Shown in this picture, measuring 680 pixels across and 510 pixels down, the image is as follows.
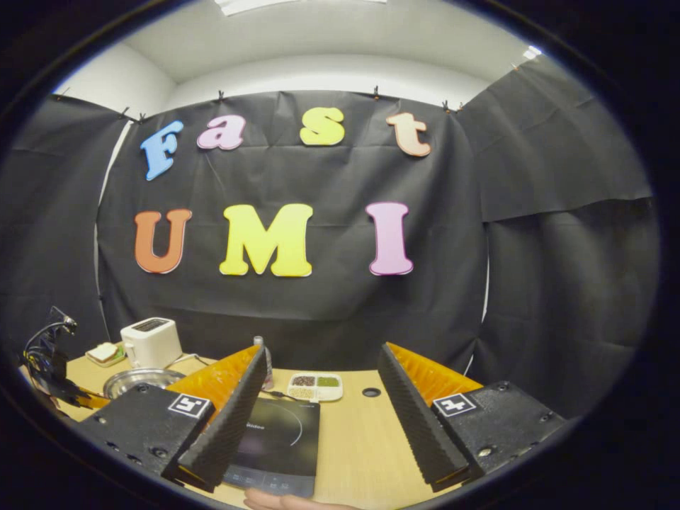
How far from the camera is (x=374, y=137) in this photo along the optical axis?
911 millimetres

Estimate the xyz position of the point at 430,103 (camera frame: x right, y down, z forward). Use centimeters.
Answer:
(56.3, -102.1, 97.9)

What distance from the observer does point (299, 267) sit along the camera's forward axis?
2.746ft

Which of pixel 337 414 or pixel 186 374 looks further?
pixel 186 374

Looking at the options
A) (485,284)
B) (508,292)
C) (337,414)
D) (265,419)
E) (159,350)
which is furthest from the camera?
(485,284)

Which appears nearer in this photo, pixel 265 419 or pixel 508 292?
pixel 265 419

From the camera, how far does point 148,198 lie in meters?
0.72

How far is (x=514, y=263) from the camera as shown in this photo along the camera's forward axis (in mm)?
666

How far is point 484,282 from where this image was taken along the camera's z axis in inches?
32.40

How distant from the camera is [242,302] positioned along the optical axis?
2.621ft

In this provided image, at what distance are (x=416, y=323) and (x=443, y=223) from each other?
0.47 meters

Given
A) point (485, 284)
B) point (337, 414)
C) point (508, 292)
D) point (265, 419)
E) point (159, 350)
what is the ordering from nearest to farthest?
point (265, 419) < point (337, 414) < point (159, 350) < point (508, 292) < point (485, 284)

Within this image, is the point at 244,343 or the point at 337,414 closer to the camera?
the point at 337,414

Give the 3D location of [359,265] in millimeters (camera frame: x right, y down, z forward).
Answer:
(73, 46, 842)

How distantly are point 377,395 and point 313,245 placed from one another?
623 millimetres

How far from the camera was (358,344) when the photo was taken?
818mm

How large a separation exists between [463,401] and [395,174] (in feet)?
3.15

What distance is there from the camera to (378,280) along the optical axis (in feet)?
2.75

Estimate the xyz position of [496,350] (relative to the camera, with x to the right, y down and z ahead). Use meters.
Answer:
(0.633, 0.419, 0.667)

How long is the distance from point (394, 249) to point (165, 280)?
0.94 metres

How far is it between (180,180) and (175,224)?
0.24 metres

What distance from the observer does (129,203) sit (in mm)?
685

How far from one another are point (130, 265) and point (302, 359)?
0.89m
